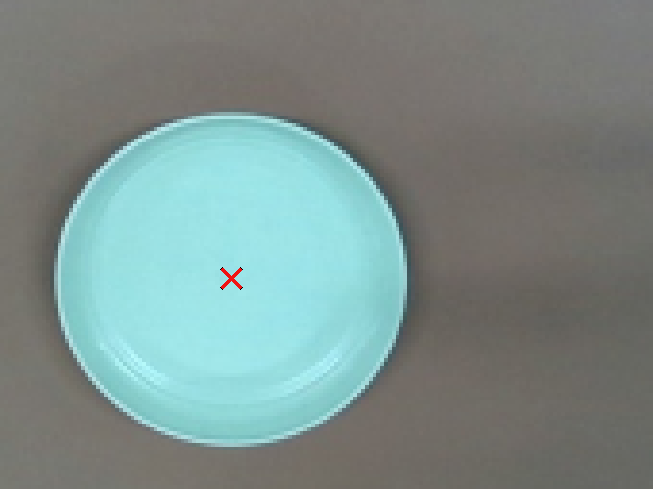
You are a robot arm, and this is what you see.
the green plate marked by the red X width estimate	0.20 m
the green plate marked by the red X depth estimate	0.53 m
